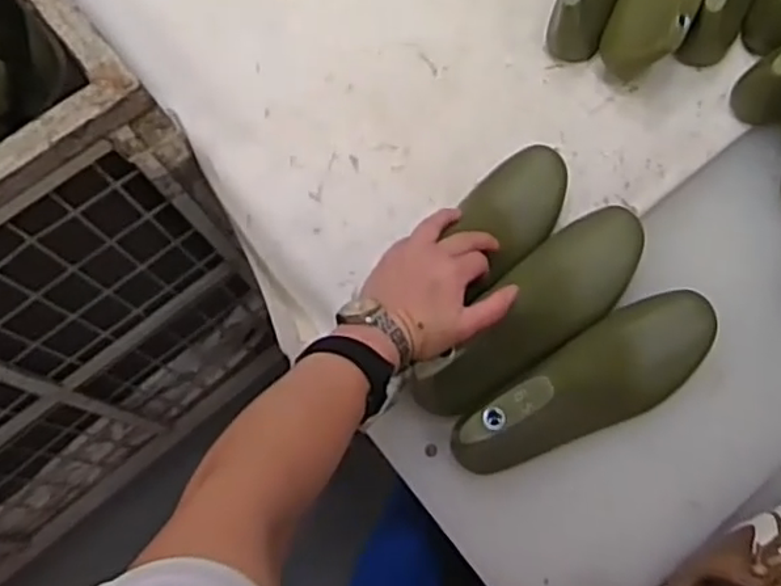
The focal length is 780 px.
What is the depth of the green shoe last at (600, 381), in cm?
61.7
